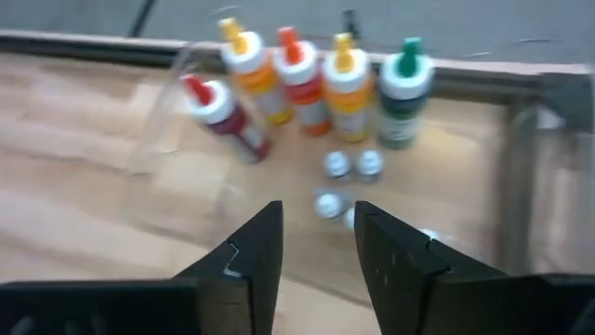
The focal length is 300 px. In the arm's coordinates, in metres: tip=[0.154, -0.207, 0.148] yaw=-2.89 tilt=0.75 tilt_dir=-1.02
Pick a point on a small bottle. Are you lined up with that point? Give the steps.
Small bottle: pixel (218, 111)
Spot straight below the gripper: (357, 252)
Gap right in the image ≈ -0.084 m
Gap up in the image ≈ 0.091 m
Image right, in the arm's axes = (cos(yaw), sin(yaw)) = (cos(-2.89), sin(-2.89)) = (-0.969, -0.249)
Image up, in the arm's axes = (-sin(yaw), cos(yaw)) = (0.249, -0.969)
Move = gap right × image right + gap up × image up = -0.084 × (-0.969, -0.249) + 0.091 × (0.249, -0.969) = (0.104, -0.067) m
Target = tip + move = (0.154, -0.207) + (0.104, -0.067) = (0.258, -0.274) m
Length of the move = √(0.104² + (-0.067)²) = 0.124 m
Lined up (within 0.02 m)? 0.124 ≥ 0.02, so no
